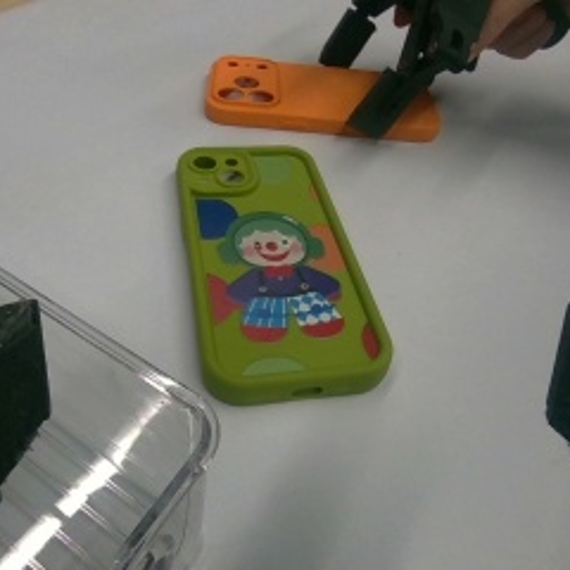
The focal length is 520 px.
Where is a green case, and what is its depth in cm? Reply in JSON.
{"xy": [295, 343], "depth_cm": 20.2}
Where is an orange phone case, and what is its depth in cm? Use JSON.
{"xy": [267, 93], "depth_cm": 33.3}
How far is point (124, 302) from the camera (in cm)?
22.3
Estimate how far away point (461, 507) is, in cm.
17.7
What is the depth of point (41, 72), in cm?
34.9
